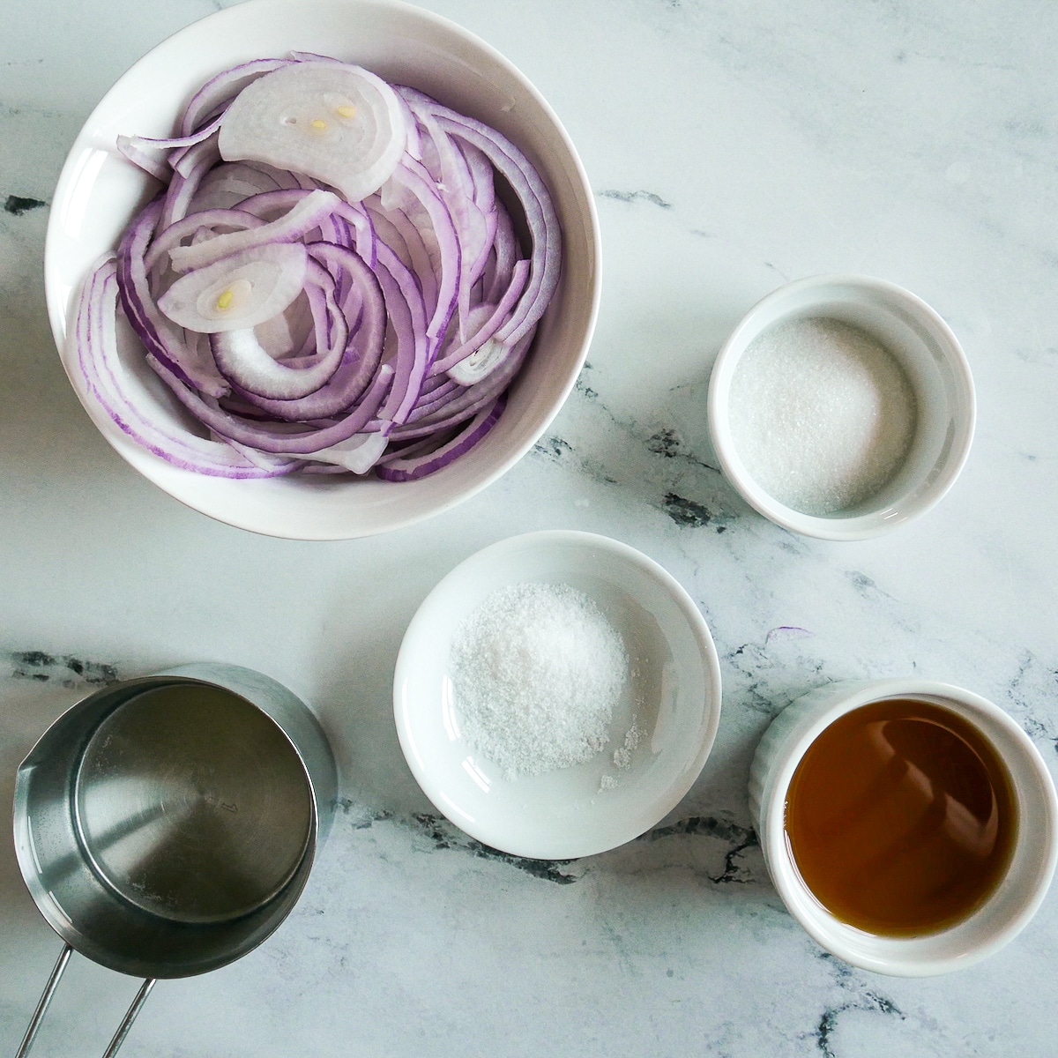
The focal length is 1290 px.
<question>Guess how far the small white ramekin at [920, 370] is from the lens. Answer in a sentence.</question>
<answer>The distance from the camera to the small white ramekin at [920, 370] comes out to 0.351 metres.</answer>
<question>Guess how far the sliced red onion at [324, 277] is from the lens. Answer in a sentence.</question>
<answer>The distance from the camera to the sliced red onion at [324, 277] comes out to 0.311 metres.</answer>
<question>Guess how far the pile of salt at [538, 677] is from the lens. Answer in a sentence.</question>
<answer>The distance from the camera to the pile of salt at [538, 677] comes out to 0.352 metres.</answer>
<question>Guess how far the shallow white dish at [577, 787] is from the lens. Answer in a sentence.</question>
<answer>The distance from the camera to the shallow white dish at [577, 787] comes out to 0.364 metres.</answer>
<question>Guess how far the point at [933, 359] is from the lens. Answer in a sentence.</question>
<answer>The distance from the camera to the point at [933, 359] comes out to 0.345 metres.</answer>
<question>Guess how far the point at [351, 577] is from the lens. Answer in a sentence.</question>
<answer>The distance from the camera to the point at [351, 577] comes out to 0.368 metres.</answer>
